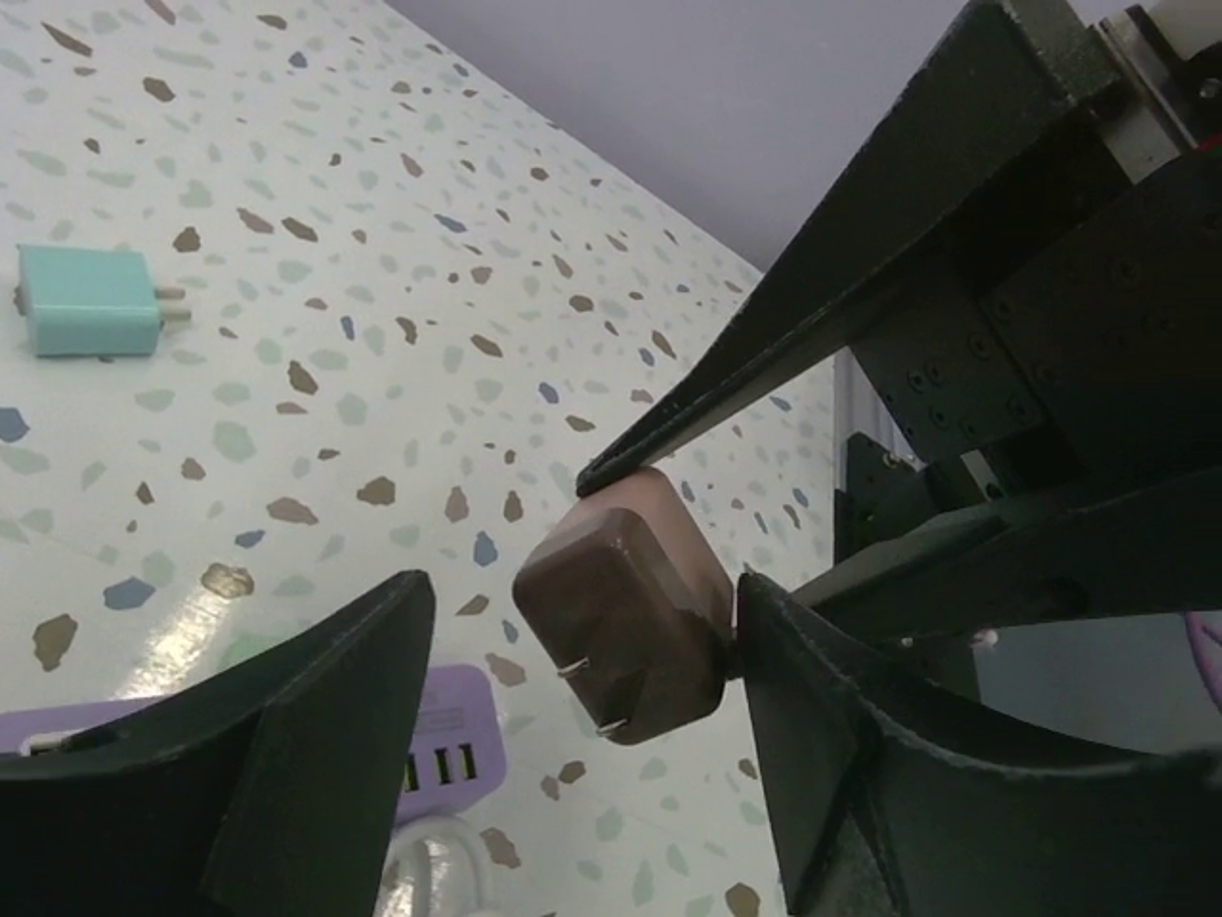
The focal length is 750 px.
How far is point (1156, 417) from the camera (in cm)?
12.0
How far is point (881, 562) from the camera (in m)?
0.149
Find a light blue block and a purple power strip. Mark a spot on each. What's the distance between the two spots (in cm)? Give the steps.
Light blue block: pixel (90, 300), depth ≈ 29.2 cm
Purple power strip: pixel (455, 763), depth ≈ 26.7 cm
Offset across the image ≈ 22.9 cm
Depth offset = 29.2 - 26.7 = 2.5 cm
Distance = sqrt(offset across the image^2 + depth offset^2) = sqrt(22.9^2 + 2.5^2) = 23.0 cm
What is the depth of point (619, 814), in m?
0.322
